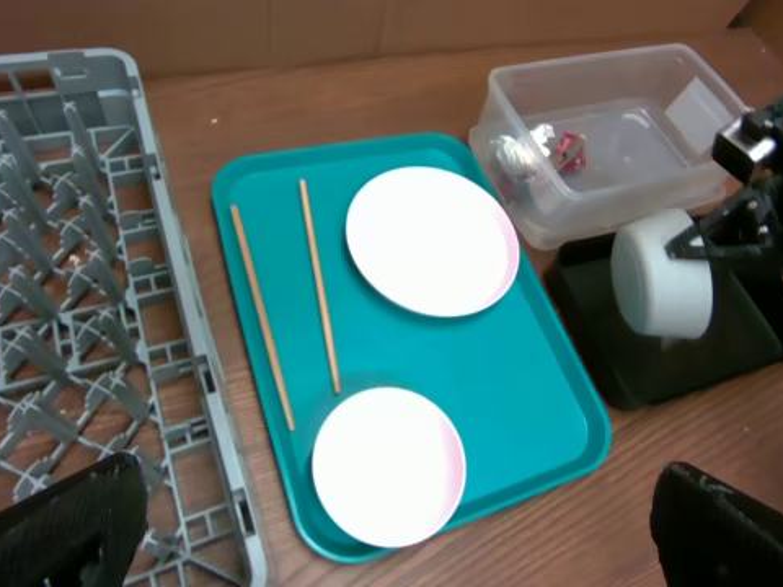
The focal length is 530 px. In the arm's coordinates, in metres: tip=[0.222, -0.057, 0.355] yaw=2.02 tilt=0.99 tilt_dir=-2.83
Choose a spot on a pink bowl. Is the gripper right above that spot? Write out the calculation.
Pink bowl: pixel (387, 465)
Where the gripper would land: (298, 566)
Error right in the image ≈ 0.067 m
Error up in the image ≈ 0.077 m
Image right, in the arm's axes = (cos(yaw), sin(yaw)) = (cos(2.02), sin(2.02)) = (-0.434, 0.901)
Image up, in the arm's axes = (-sin(yaw), cos(yaw)) = (-0.901, -0.434)
Move = error right × image right + error up × image up = 0.067 × (-0.434, 0.901) + 0.077 × (-0.901, -0.434) = (-0.098, 0.027) m
Target = tip + move = (0.222, -0.057) + (-0.098, 0.027) = (0.124, -0.030) m
Distance to move = √((-0.098)² + 0.027²) = 0.102 m
Lined up (within 0.02 m)? 0.102 ≥ 0.02, so no
